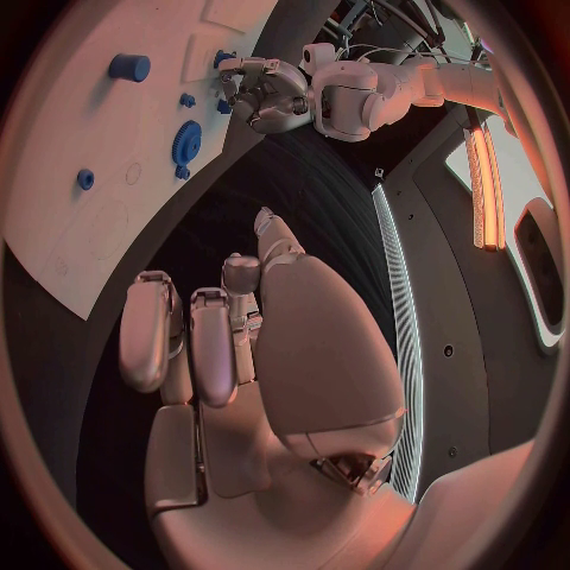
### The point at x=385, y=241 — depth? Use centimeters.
Somewhere near 194.8 centimeters.

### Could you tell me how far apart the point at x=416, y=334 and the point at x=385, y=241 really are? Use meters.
Roughly 1.176 meters.

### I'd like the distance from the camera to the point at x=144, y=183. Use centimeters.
Close to 15.1 centimeters.

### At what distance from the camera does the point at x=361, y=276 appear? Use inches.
The point at x=361, y=276 sits about 49.4 inches away.

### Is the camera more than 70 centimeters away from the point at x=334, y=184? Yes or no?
Yes

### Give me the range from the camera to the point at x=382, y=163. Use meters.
Estimated at 2.320 meters.

